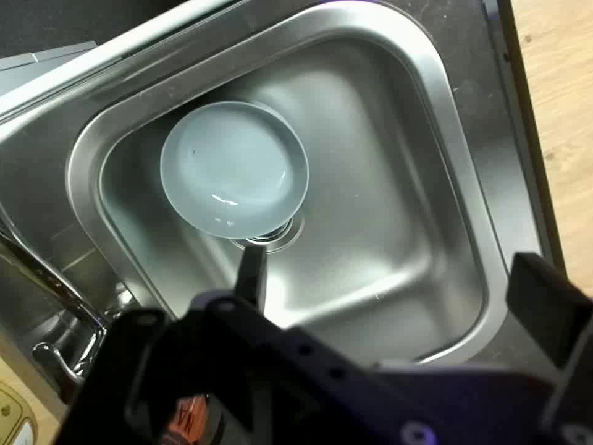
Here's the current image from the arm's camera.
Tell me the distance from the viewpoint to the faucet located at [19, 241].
approx. 36.5 cm
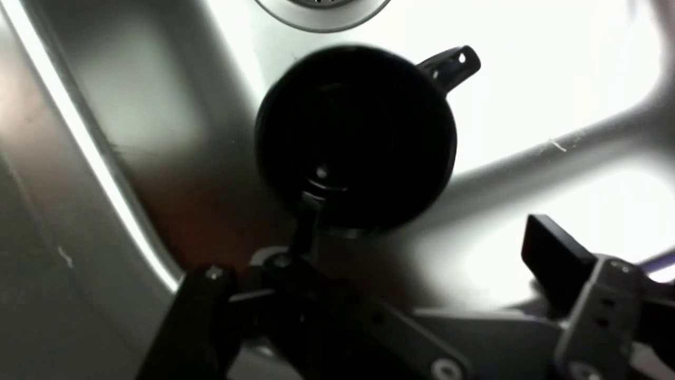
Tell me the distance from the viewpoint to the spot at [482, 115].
approx. 27.4 cm
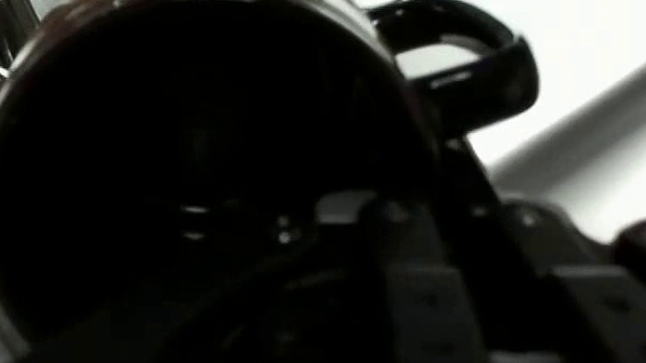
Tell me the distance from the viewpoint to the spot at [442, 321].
approx. 9.8 cm
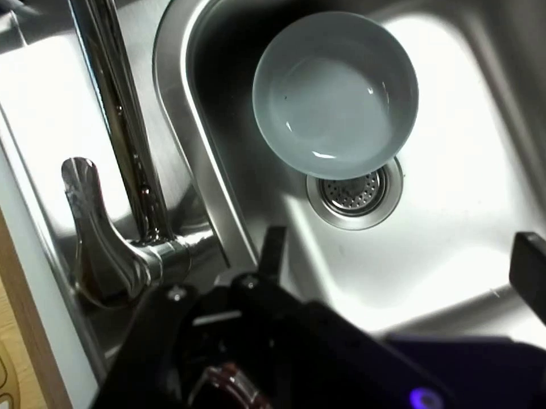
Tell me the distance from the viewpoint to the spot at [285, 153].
approx. 46.3 cm
